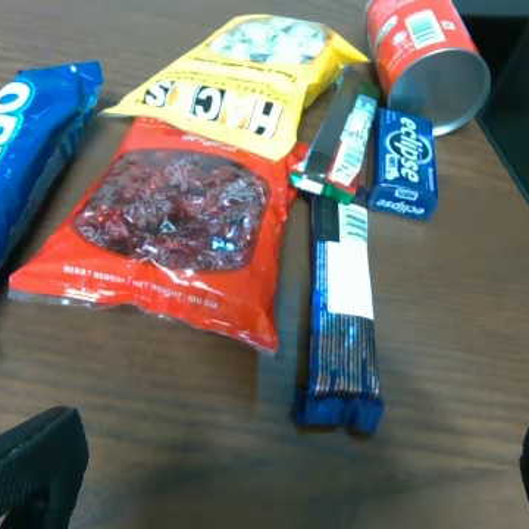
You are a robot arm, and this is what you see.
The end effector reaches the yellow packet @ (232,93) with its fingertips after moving 3.9 cm left, 4.0 cm up and 22.3 cm forward.
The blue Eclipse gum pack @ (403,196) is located 20.7 cm from the end effector's fingertips.
